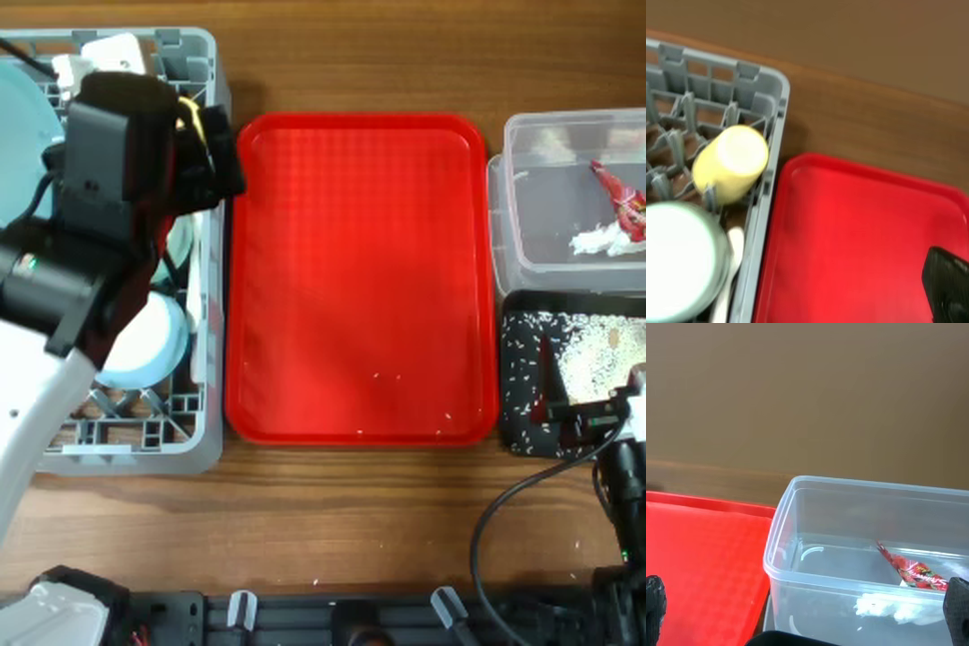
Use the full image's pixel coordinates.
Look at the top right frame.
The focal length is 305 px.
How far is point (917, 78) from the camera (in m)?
0.511
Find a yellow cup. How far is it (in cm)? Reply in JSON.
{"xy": [731, 162], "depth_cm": 30.4}
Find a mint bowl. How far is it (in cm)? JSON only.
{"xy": [665, 261], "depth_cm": 26.4}
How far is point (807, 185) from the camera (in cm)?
42.3
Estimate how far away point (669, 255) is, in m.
0.266
